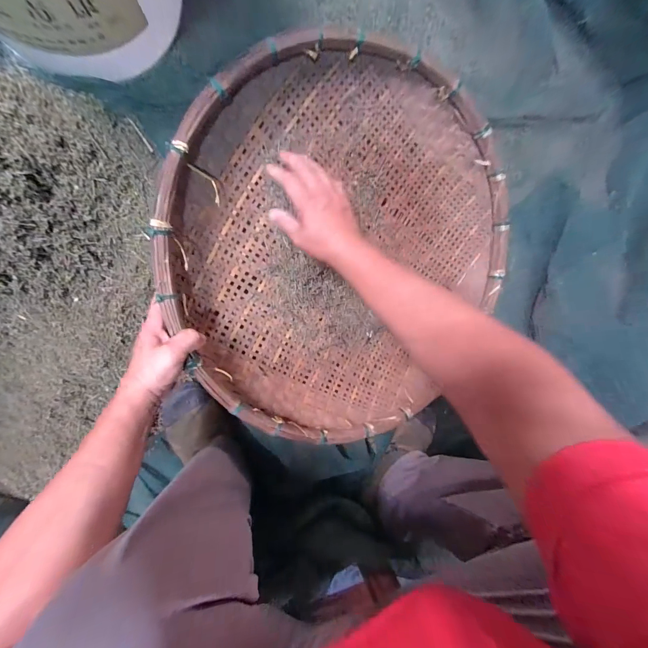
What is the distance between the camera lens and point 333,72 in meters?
0.404

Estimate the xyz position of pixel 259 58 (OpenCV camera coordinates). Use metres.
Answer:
(-0.072, -0.295, 0.335)

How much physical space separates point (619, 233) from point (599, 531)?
22.55 inches

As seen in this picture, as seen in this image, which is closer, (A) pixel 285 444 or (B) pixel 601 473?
(B) pixel 601 473

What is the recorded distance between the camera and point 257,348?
0.479 metres

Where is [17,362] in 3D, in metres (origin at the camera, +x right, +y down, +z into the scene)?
(-0.450, 0.056, 0.436)

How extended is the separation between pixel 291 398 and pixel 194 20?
56.0cm

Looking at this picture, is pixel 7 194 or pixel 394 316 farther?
pixel 7 194

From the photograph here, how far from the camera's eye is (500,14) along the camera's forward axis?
1.648 feet

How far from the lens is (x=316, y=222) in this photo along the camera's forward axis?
1.215 feet

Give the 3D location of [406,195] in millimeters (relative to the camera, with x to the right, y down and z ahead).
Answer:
(139, -220, 527)

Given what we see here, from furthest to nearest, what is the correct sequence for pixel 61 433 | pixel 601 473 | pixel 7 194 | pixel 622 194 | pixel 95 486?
pixel 622 194 > pixel 61 433 > pixel 7 194 > pixel 95 486 > pixel 601 473

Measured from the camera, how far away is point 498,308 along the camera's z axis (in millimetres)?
677

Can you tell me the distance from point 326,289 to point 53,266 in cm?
37.9

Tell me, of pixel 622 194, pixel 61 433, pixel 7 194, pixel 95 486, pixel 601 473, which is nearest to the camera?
pixel 601 473

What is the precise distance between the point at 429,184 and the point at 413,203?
41mm

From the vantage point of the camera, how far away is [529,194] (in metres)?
0.603

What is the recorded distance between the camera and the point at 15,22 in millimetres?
280

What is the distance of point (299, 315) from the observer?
0.499 metres

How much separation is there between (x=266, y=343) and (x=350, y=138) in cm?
33.8

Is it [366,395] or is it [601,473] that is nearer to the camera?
[601,473]

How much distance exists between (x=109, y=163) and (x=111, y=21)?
15.5 cm

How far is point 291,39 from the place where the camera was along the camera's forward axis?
33.8 cm
